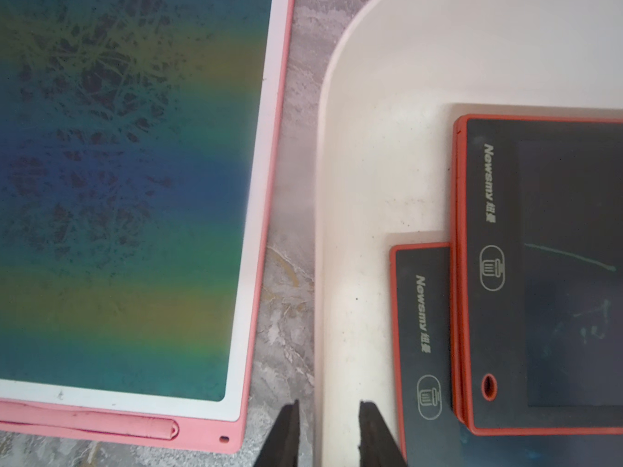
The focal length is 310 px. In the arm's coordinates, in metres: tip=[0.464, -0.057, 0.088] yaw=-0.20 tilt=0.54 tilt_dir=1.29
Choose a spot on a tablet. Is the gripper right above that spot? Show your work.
Tablet: at (617, 230)
Going straight down, the gripper lands at: (324, 355)
Gap right in the image ≈ 0.146 m
Gap up in the image ≈ 0.058 m
Image right, in the arm's axes = (cos(yaw), sin(yaw)) = (cos(-0.20), sin(-0.20)) = (0.980, -0.199)
Image up, in the arm's axes = (-sin(yaw), cos(yaw)) = (0.199, 0.980)
Move = gap right × image right + gap up × image up = 0.146 × (0.980, -0.199) + 0.058 × (0.199, 0.980) = (0.155, 0.028) m
New position = tip + move = (0.464, -0.057) + (0.155, 0.028) = (0.619, -0.029) m
Distance to move = √(0.155² + 0.028²) = 0.158 m
Lined up (within 0.02 m)? 0.158 ≥ 0.02, so no
